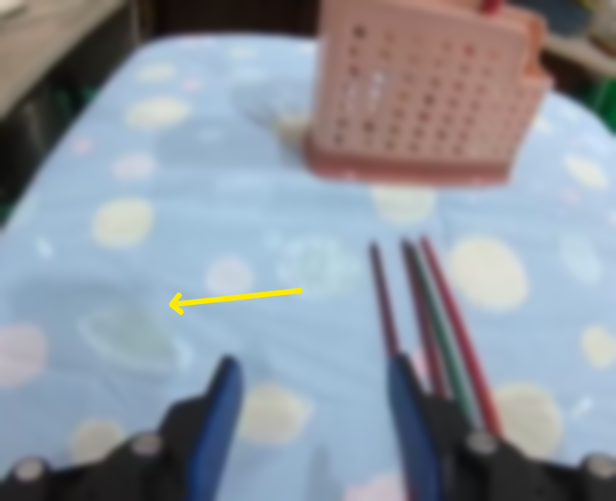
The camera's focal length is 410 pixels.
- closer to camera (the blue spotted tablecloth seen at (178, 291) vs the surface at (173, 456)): surface at (173, 456)
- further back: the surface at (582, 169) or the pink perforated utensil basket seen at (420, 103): surface at (582, 169)
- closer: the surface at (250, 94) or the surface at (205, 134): surface at (205, 134)
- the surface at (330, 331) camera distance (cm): 23.1
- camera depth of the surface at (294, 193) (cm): 29.8
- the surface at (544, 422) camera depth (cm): 20.1
